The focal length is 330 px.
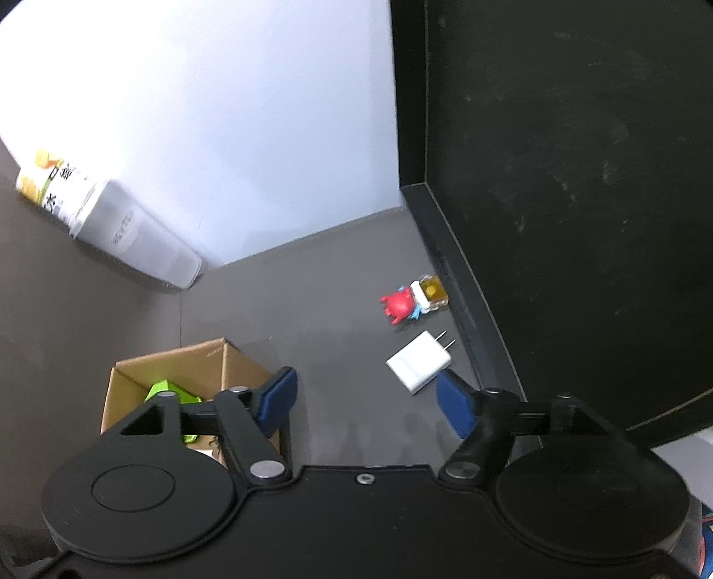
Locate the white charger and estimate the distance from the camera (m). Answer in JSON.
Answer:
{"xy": [419, 364], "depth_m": 0.262}

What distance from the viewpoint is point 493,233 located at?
24.7cm

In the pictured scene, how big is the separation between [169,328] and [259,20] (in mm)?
374

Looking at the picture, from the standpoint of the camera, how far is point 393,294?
0.297 meters

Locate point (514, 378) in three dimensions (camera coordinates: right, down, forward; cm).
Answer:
(12.4, 7.0, 24.8)

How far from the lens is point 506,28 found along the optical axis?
12.8 centimetres

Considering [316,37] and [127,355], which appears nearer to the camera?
[316,37]

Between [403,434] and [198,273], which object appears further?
[198,273]

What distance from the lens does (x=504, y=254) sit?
0.236 meters

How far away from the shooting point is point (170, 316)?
0.389 m

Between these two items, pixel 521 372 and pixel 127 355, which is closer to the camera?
pixel 521 372

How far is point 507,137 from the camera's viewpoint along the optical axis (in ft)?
0.590

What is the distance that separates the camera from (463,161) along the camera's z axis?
26.2cm

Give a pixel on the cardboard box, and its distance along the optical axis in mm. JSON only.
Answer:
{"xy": [134, 379], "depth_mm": 273}

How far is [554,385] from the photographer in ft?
0.628

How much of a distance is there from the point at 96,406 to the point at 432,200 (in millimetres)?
456

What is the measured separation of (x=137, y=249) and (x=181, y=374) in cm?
18.3

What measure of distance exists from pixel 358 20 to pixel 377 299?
0.902 feet

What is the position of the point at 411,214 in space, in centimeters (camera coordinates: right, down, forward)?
(5.3, -9.3, 36.9)
